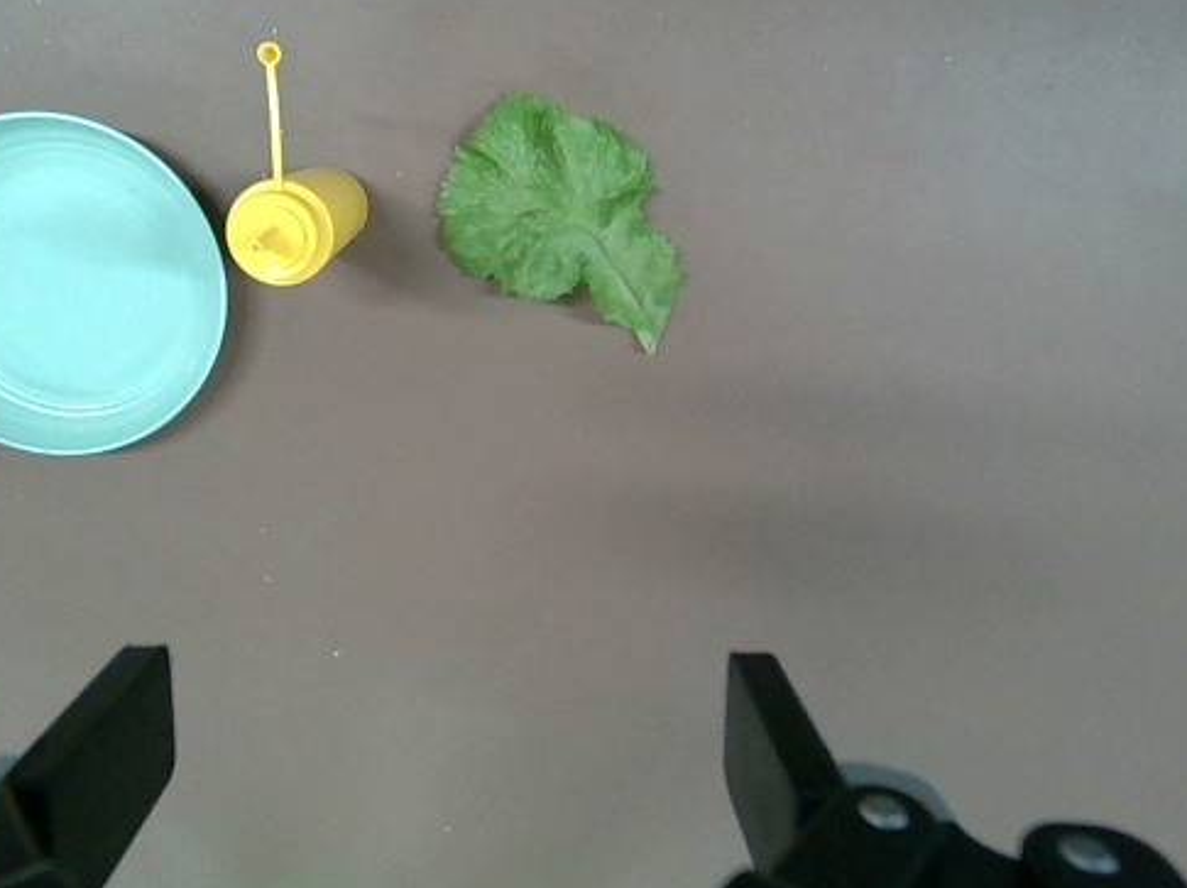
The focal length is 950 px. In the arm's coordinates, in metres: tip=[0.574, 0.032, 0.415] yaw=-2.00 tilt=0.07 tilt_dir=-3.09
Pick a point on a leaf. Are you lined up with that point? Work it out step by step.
Leaf: pixel (544, 192)
Where the gripper would land: (473, 310)
Gap right in the picture ≈ 0.042 m
Gap up in the picture ≈ 0.071 m
Picture right, in the arm's axes = (cos(yaw), sin(yaw)) = (cos(-2.00), sin(-2.00)) = (-0.416, -0.909)
Picture up, in the arm's axes = (-sin(yaw), cos(yaw)) = (0.909, -0.416)
Move = gap right × picture right + gap up × picture up = 0.042 × (-0.416, -0.909) + 0.071 × (0.909, -0.416) = (0.047, -0.068) m
New position = tip + move = (0.574, 0.032) + (0.047, -0.068) = (0.621, -0.036) m
Length of the move = √(0.047² + (-0.068)²) = 0.083 m
Lined up (within 0.02 m)? 0.083 ≥ 0.02, so no
